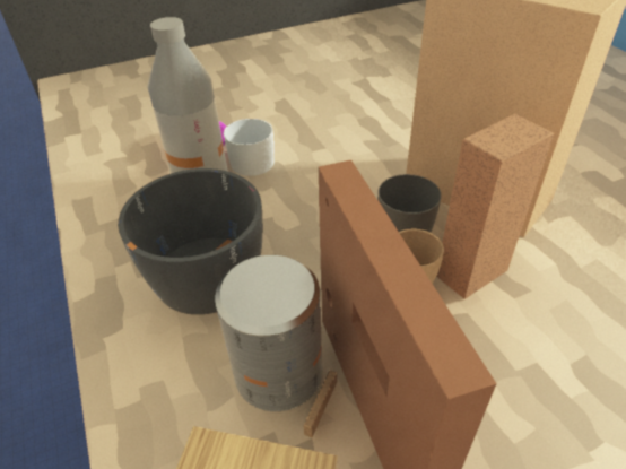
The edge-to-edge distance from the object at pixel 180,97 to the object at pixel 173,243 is 48 mm.
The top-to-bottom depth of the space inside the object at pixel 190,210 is 80 mm.
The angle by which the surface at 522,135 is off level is 0 degrees.
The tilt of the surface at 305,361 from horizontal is 90 degrees.
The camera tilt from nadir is 47 degrees.
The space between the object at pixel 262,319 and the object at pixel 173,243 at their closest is 39 mm.
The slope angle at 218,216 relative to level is 80 degrees.
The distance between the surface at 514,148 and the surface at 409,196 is 172 mm.
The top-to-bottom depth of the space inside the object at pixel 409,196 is 50 mm.
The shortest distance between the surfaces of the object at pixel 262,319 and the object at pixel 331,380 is 5 mm.
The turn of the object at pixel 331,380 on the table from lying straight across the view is 67 degrees.
